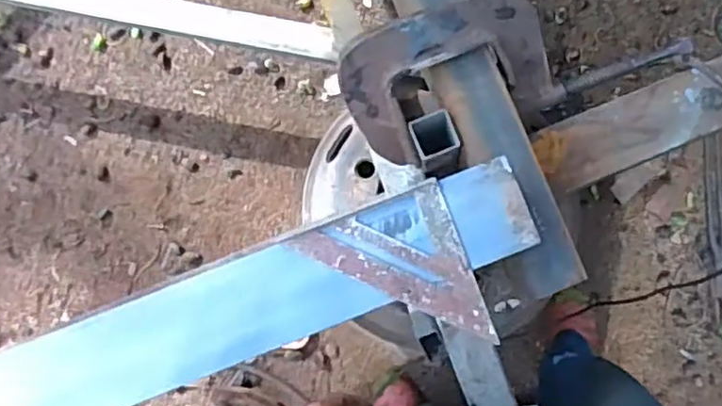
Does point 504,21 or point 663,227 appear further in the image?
point 663,227

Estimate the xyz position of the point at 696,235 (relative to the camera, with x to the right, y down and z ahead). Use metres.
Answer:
(0.695, 0.070, 1.321)

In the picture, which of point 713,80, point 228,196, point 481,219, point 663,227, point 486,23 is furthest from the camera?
point 228,196

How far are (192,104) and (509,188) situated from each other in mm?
976

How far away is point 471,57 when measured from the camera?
79.9 centimetres

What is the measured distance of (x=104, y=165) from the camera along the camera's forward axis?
1.509 m

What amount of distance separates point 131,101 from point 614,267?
3.597 feet

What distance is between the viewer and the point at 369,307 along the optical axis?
0.707 metres

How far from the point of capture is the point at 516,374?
1.332 metres

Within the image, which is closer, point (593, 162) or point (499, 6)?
point (499, 6)

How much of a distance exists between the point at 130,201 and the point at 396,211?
938 mm

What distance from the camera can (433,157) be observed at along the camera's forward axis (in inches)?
31.98

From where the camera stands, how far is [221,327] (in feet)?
2.393

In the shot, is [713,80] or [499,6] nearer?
[499,6]

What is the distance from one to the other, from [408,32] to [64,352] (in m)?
0.501

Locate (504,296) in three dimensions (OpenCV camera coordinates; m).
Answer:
(0.243, 0.153, 1.112)

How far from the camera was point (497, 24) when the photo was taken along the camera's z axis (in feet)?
2.531

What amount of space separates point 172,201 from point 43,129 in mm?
328

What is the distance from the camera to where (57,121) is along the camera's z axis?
152.4 cm

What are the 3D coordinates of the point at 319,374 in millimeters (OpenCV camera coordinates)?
(-73, 335, 1400)

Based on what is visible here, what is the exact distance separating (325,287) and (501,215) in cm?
19.7

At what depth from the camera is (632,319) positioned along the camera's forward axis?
4.383ft

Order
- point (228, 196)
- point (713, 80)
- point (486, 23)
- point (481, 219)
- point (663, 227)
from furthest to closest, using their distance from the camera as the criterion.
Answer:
point (228, 196)
point (663, 227)
point (713, 80)
point (486, 23)
point (481, 219)
